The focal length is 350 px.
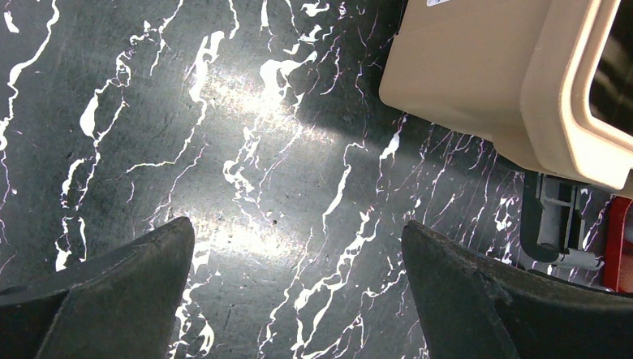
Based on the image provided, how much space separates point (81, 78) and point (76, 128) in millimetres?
32

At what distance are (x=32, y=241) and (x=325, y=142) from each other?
0.728 feet

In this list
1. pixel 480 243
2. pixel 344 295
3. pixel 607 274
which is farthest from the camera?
pixel 607 274

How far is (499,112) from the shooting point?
19.5cm

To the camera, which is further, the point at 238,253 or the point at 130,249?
the point at 238,253

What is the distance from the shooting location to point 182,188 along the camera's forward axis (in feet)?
0.841

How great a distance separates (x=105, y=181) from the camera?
234 millimetres

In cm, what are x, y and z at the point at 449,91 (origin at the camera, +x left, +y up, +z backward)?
(-8.4, 5.5, -22.4)

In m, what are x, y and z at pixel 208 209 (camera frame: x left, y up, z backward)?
(0.083, -0.023, -0.268)

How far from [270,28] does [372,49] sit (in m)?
0.091

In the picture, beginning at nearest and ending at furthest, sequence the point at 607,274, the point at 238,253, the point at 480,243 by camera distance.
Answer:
the point at 238,253 → the point at 480,243 → the point at 607,274

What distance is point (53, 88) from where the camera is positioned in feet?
0.691

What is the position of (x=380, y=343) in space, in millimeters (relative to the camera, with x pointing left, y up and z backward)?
(-68, -175, -375)

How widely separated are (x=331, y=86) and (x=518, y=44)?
0.141 metres

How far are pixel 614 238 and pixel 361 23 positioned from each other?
1.601 feet

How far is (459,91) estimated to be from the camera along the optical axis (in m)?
0.217

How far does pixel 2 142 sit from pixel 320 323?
28.6cm

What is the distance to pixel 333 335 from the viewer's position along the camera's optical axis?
1.132 ft

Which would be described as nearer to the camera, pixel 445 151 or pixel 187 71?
pixel 187 71

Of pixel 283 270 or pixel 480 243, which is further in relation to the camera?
pixel 480 243

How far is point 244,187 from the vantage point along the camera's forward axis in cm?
27.7

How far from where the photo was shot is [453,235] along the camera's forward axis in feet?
1.268

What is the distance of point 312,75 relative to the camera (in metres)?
0.281
